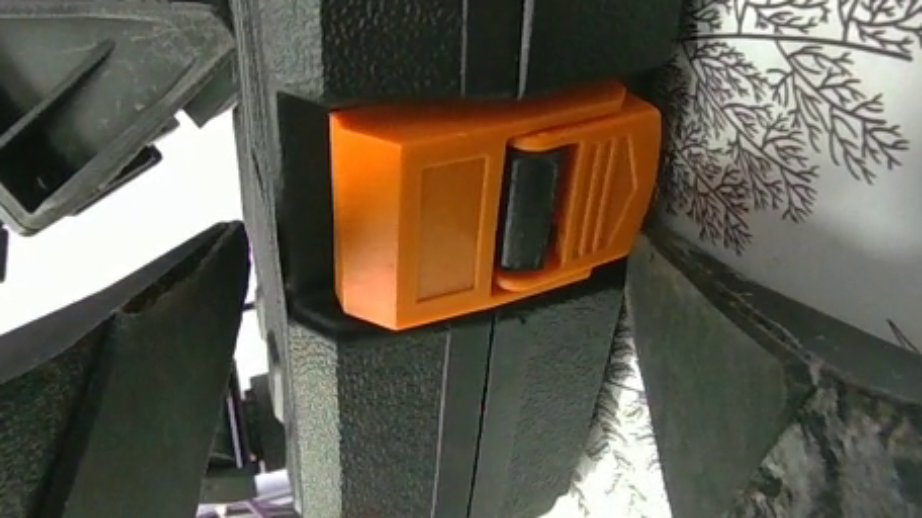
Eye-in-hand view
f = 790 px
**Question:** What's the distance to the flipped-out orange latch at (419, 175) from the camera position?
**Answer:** Approximately 11.5 cm

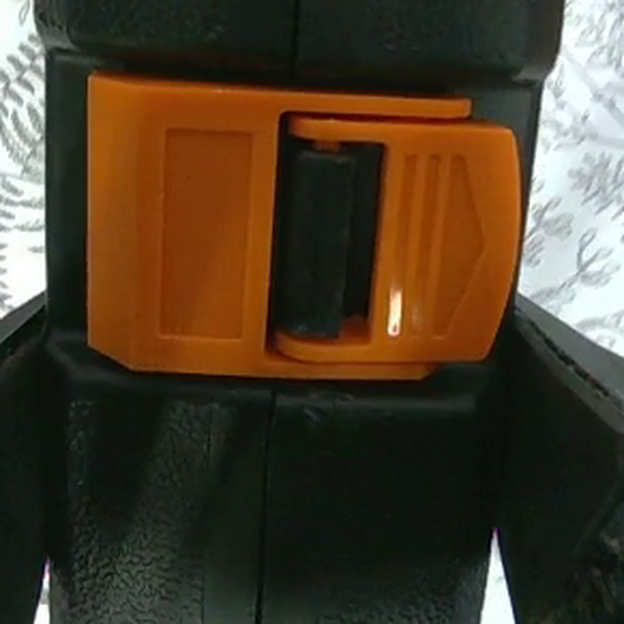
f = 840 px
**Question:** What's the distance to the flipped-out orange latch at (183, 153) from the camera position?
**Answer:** Approximately 10.4 cm

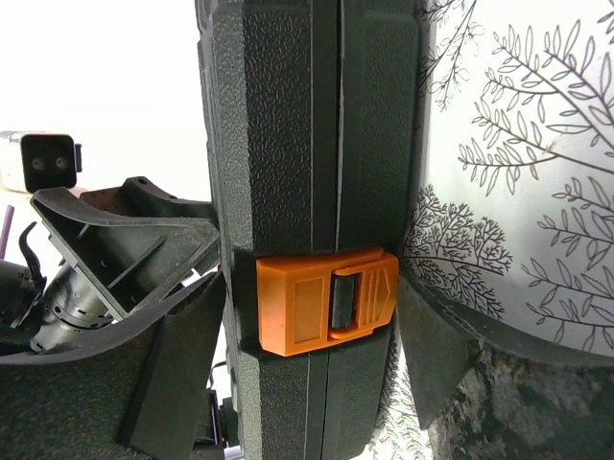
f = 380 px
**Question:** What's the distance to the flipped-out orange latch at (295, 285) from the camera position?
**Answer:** Approximately 12.4 cm

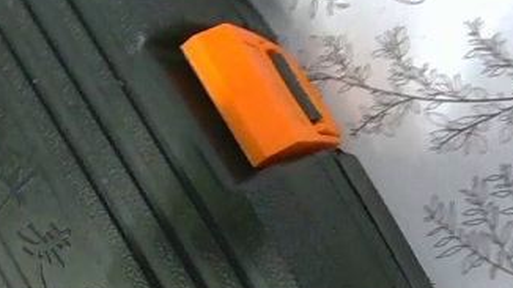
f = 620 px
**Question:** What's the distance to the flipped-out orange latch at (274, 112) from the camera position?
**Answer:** Approximately 14.8 cm

